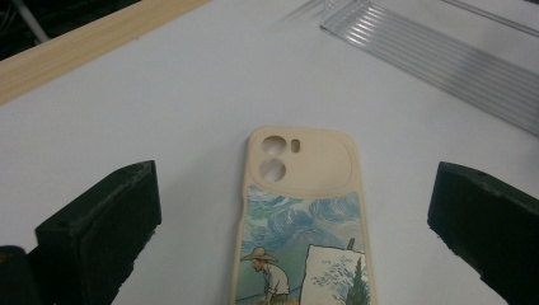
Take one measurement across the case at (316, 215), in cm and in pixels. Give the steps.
True size ≈ 8.4 cm
Opposite edges: (242, 215), (365, 215)
Size in pixels = 365 - 242 = 123 px
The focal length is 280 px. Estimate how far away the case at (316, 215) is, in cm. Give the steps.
Depth = focal length × true size / size in pixels = 280 × 8.4 / 123 = 19.1 cm
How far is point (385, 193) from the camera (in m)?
0.20
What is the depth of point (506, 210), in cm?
6.2
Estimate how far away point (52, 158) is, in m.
0.20
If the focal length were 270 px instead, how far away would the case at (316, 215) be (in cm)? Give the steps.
Depth = focal length × true size / size in pixels = 270 × 8.4 / 123 = 18.4 cm
